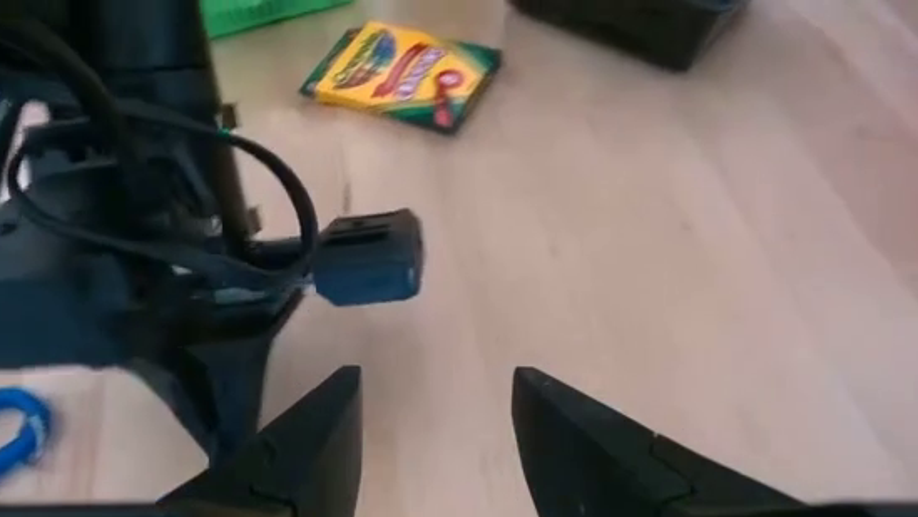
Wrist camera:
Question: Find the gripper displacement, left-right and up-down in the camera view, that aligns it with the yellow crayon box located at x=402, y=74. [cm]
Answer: left 0.6 centimetres and up 6.7 centimetres

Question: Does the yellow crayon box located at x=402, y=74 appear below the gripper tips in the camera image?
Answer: no

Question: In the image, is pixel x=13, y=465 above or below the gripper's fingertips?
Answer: below

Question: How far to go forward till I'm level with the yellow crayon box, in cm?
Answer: 26.9 centimetres

